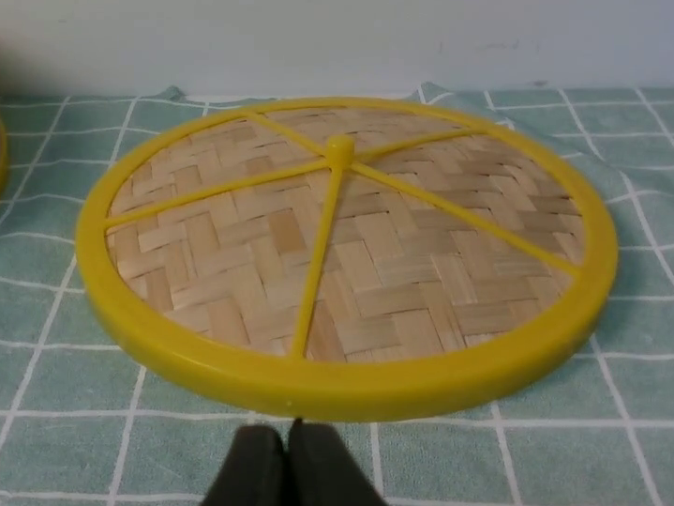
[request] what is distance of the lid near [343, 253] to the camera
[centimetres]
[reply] I'd estimate 36.1 cm.
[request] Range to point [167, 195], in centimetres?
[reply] 39.8 cm, roughly.
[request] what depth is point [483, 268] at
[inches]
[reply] 14.1 in from the camera.
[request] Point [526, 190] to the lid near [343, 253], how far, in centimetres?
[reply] Straight line: 10.2 cm.
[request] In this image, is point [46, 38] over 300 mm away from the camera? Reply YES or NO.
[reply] YES
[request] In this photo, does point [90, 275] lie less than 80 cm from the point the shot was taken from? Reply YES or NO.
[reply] YES
